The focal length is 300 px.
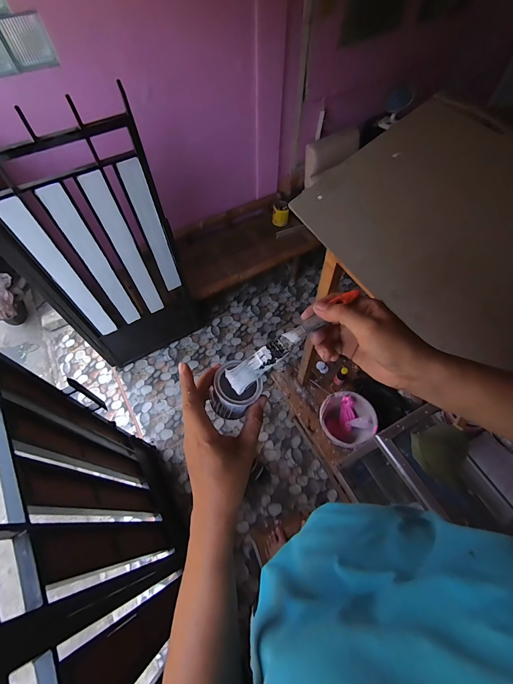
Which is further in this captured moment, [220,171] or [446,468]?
[220,171]

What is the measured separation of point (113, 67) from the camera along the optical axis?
1.773 m

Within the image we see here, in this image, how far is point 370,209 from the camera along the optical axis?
0.791 metres

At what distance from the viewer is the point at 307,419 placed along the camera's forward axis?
1.496 m

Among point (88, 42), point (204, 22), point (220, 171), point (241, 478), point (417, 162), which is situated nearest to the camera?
point (241, 478)

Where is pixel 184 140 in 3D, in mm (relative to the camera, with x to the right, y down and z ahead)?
(-546, -1525, 2305)

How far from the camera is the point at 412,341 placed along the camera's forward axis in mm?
307

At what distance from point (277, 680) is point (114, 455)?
1.416 metres

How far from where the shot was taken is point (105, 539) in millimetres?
932

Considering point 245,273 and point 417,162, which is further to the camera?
point 245,273

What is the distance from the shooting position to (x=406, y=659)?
21.3cm

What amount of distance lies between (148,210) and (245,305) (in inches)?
50.91

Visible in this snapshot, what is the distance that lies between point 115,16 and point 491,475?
301.6 centimetres

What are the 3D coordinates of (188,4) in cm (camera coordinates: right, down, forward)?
(-40.8, -202.1, 182.4)

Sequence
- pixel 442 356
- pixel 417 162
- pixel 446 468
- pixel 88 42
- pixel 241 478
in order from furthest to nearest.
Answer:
pixel 88 42 > pixel 446 468 > pixel 417 162 > pixel 241 478 > pixel 442 356

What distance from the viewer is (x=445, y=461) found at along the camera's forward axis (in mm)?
1285

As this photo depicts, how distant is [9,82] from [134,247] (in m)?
1.021

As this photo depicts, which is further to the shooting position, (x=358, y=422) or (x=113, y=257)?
(x=113, y=257)

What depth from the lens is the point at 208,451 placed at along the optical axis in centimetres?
31.5

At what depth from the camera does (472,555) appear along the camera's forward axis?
264 millimetres

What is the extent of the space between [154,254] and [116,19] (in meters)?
1.278

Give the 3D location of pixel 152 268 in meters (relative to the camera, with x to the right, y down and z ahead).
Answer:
(-0.641, -0.451, 1.873)

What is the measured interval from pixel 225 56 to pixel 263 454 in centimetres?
274.5
